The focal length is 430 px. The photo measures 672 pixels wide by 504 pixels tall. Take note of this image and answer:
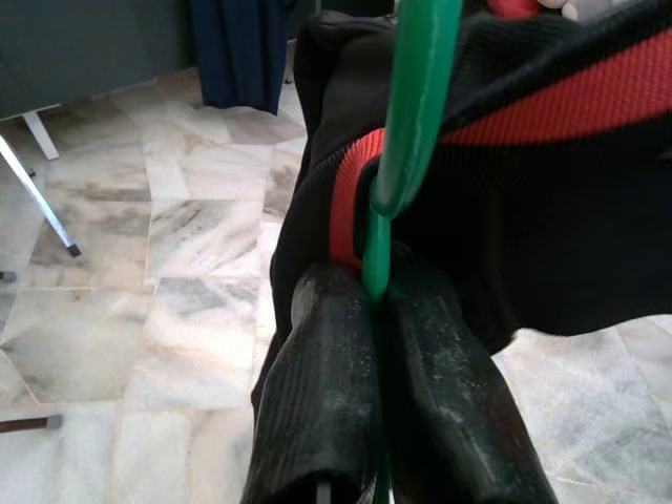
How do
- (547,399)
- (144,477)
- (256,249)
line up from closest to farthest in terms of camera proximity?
(144,477), (547,399), (256,249)

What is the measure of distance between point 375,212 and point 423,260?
0.017 meters

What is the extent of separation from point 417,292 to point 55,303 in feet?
3.975

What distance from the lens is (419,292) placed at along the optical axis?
0.073m

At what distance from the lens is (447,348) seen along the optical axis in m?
0.062

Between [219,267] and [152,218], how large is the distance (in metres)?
0.299

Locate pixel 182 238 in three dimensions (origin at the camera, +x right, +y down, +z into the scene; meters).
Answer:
(-0.466, -0.033, 1.197)

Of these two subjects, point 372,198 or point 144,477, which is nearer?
point 372,198

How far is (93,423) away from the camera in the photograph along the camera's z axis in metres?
0.850

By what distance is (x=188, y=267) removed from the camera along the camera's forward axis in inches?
44.37

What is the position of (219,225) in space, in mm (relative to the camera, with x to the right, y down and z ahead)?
(-369, -74, 1238)

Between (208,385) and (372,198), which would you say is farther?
(208,385)

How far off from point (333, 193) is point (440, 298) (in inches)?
1.20

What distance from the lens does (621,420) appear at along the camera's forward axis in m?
0.935

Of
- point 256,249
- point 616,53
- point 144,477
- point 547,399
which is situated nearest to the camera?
point 616,53

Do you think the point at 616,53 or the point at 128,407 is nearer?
the point at 616,53

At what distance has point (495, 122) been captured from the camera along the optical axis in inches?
2.75

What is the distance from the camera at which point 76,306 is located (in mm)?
1028

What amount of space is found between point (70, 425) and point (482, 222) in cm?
101.7

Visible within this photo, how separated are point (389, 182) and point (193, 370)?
97.6cm

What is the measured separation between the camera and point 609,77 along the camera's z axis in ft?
0.210

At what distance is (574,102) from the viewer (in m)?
0.066

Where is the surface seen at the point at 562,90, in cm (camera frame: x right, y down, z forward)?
(3.4, -2.5, 6.6)
